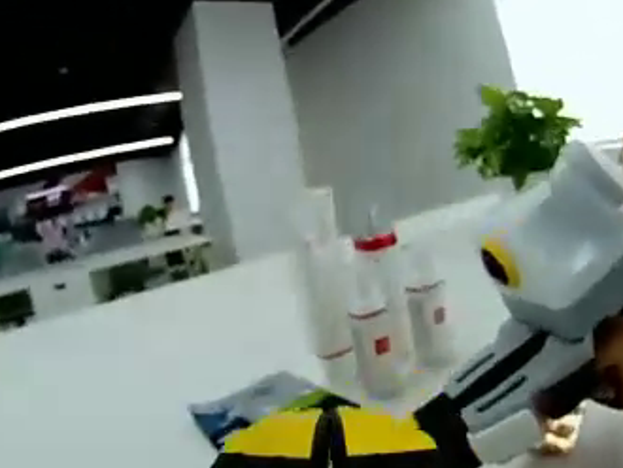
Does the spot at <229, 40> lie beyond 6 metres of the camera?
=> No.
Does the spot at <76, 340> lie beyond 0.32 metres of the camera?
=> Yes.
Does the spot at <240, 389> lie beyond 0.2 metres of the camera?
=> Yes.
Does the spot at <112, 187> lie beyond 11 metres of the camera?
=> No.
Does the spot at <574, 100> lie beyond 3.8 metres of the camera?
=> No.
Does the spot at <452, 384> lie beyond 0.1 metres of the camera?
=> Yes.
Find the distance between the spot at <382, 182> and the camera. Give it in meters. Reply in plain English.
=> Its depth is about 3.32 metres.
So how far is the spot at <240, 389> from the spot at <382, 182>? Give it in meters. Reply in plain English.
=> I'd say 3.07 metres.
